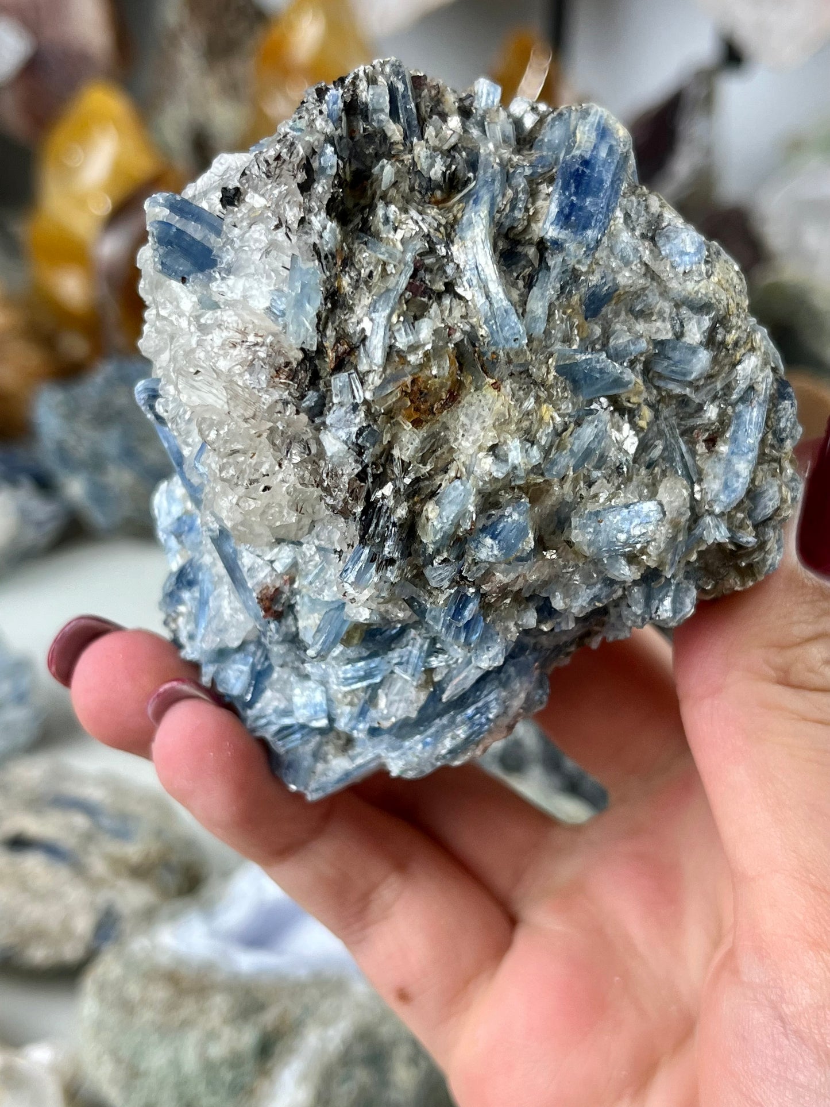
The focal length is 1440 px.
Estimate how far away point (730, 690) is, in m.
0.19
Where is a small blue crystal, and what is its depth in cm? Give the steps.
Position in the image: (588, 184)
Opposite edges: (568, 260), (606, 112)
Size in pixels = √((606 − 568)² + (260 − 112)²) = 153 px
True size ≈ 1.8 cm
Distance = focal length × true size ÷ size in pixels = 1440 × 1.8 ÷ 153 = 16.9 cm
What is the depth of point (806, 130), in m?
0.42
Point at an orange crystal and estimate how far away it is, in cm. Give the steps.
Position in the image: (84, 194)
Opposite edges: (56, 309), (113, 85)
Size in pixels = √((113 − 56)² + (309 − 85)²) = 231 px
True size ≈ 7.3 cm
Distance = focal length × true size ÷ size in pixels = 1440 × 7.3 ÷ 231 = 45.5 cm
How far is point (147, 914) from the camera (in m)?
0.29
